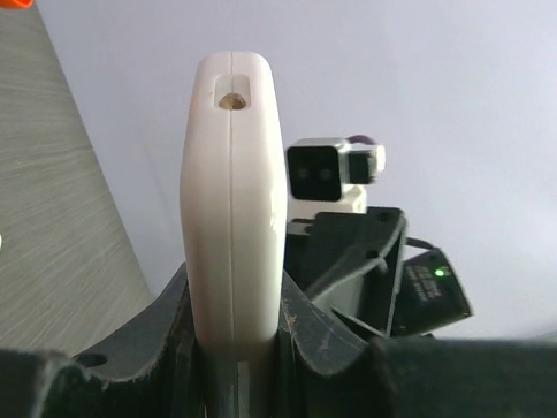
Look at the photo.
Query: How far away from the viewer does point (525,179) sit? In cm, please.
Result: That's 78.3 centimetres.
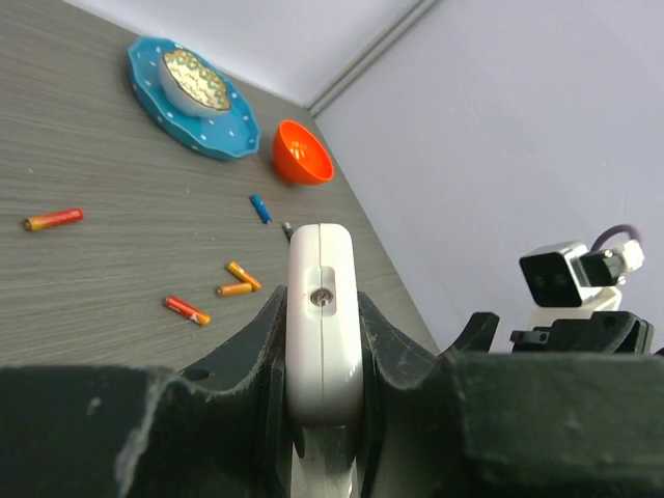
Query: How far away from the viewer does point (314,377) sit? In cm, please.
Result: That's 8.2 centimetres.
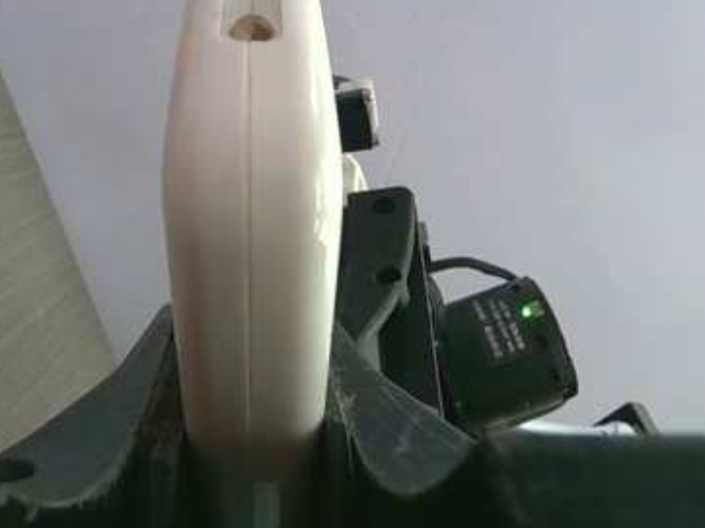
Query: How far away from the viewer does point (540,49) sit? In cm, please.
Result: That's 74.3 centimetres.
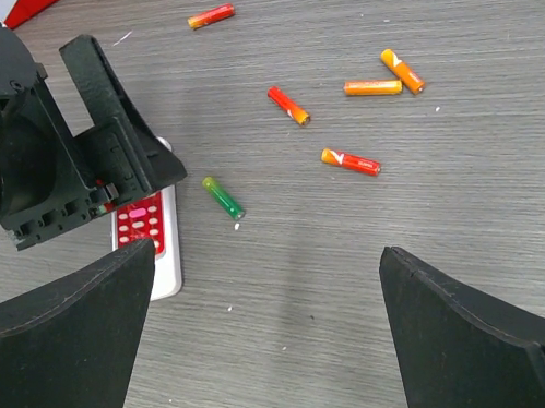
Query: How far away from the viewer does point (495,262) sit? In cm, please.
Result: That's 27.0 centimetres.
